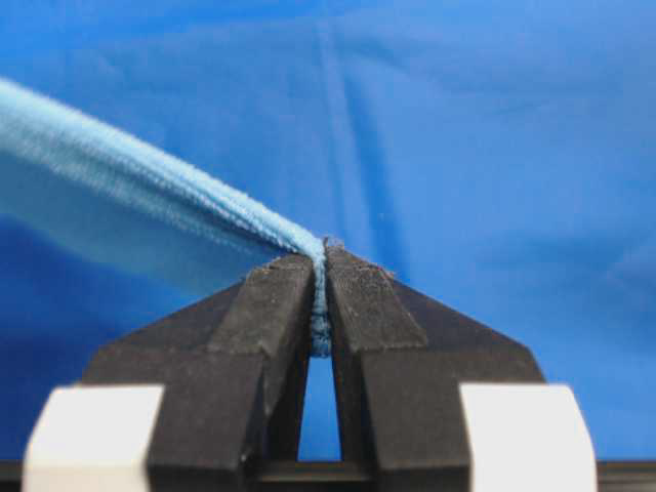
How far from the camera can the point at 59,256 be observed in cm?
34.4

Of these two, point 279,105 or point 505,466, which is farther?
point 279,105

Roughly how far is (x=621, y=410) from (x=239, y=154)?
233 mm

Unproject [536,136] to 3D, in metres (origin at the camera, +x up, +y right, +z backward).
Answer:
(0.057, 0.121, -0.356)

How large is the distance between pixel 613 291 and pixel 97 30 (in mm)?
322

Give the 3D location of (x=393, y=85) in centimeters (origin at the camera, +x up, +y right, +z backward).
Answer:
(8.9, 4.4, -36.9)

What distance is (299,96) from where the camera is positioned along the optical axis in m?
0.37

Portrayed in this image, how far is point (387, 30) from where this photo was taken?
0.38 m

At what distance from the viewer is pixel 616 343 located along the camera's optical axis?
0.32 meters

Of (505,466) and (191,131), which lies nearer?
(505,466)

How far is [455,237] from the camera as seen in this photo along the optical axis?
34.1 centimetres

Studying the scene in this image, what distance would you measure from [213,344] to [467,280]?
0.26m

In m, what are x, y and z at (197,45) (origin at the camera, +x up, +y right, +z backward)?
(0.115, -0.070, -0.382)

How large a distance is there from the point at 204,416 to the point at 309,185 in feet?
0.95

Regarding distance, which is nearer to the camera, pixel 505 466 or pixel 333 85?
pixel 505 466

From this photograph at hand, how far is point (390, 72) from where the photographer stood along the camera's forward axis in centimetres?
37.2

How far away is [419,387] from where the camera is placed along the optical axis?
7.3cm

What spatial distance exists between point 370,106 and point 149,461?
32.2 cm

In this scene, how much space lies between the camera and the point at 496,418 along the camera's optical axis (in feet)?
0.22

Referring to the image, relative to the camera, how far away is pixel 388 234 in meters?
0.34

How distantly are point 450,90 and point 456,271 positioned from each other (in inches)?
4.15
